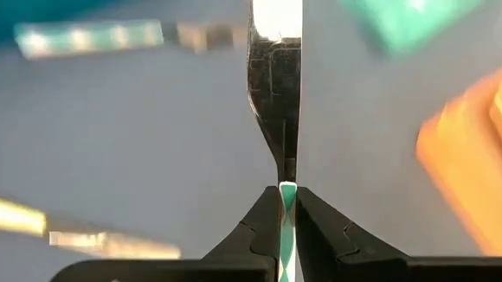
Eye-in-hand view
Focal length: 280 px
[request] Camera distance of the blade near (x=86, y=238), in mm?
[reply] Around 211 mm.
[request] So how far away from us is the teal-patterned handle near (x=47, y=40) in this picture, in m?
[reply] Around 0.244 m.
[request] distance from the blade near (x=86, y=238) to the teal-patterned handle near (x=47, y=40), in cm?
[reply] Around 17.5 cm.
